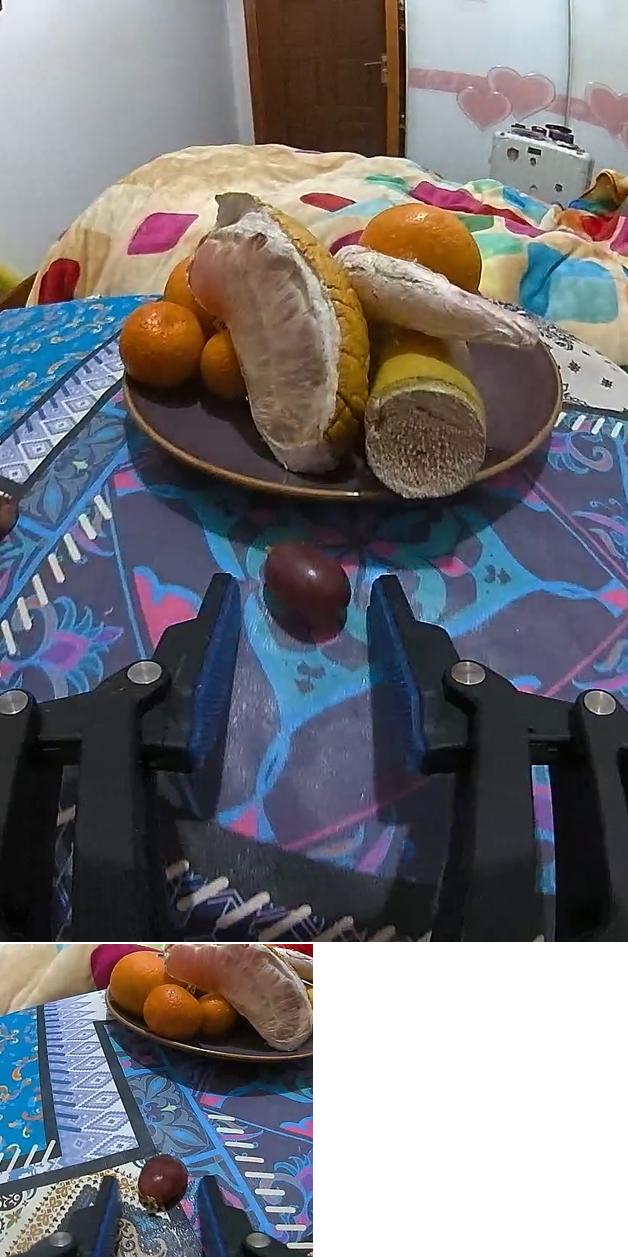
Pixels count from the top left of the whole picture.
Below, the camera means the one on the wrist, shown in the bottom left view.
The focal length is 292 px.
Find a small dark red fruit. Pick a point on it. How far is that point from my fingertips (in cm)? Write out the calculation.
Where the fingertips would meet: at (159, 1187), depth ≈ 13.1 cm
Small dark red fruit: at (163, 1179), depth ≈ 12.1 cm
Ahead = object depth − fingertip depth = 12.1 − 13.1 = -1.0 cm
Right of the fingertips ≈ 0.2 cm
Down from the fingertips ≈ -0.6 cm
Straight-line distance = √(ahead² + right² + down²) = √((-1.0)² + 0.2² + (-0.6)²) = 1.2 cm
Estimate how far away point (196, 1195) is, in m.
0.13
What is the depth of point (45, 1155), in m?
0.14
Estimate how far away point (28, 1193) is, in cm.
12.5
